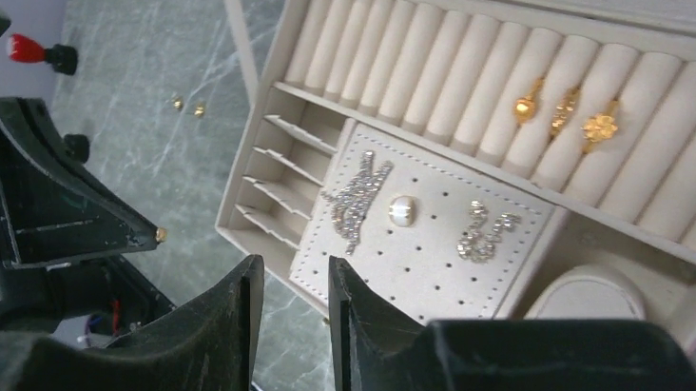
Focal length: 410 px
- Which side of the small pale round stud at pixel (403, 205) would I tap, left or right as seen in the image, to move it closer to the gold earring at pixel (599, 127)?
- Left
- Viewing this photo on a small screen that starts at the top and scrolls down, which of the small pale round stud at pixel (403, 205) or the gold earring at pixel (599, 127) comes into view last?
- The small pale round stud
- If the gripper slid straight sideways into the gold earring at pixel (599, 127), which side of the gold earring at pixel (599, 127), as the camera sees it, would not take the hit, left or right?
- Right
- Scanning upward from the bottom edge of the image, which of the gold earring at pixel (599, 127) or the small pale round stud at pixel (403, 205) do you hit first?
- The small pale round stud
